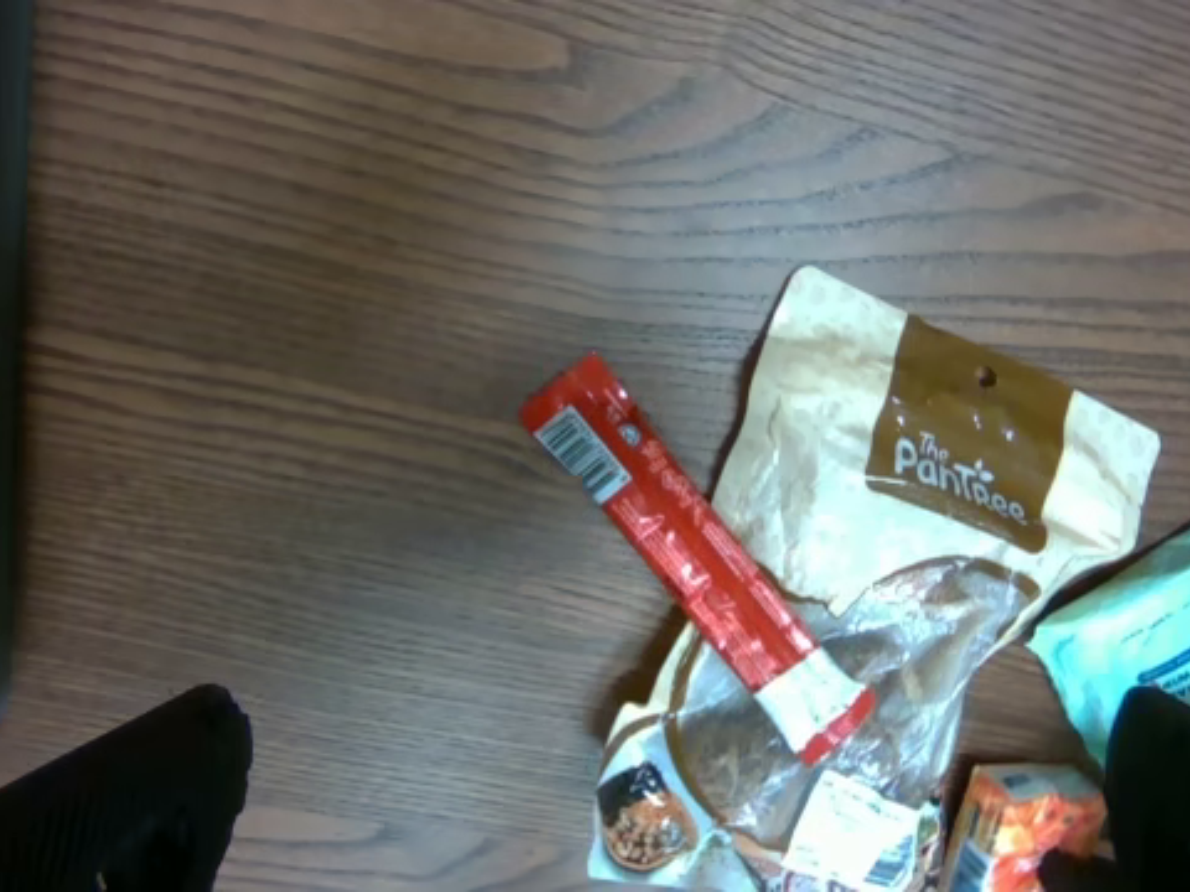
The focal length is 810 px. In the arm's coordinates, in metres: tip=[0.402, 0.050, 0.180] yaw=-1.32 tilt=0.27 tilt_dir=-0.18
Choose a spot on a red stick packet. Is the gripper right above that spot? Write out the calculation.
Red stick packet: at (581, 417)
Going straight down, the gripper lands at: (602, 439)
Error right in the picture ≈ -0.007 m
Error up in the picture ≈ 0.008 m
Picture right, in the arm's axes = (cos(yaw), sin(yaw)) = (cos(-1.32), sin(-1.32)) = (0.248, -0.969)
Picture up, in the arm's axes = (-sin(yaw), cos(yaw)) = (0.969, 0.248)
Move = error right × picture right + error up × picture up = -0.007 × (0.248, -0.969) + 0.008 × (0.969, 0.248) = (0.006, 0.009) m
New position = tip + move = (0.402, 0.050) + (0.006, 0.009) = (0.408, 0.059) m
Distance to move = √(0.006² + 0.009²) = 0.011 m
Lined up (within 0.02 m)? 0.011 < 0.02, so yes
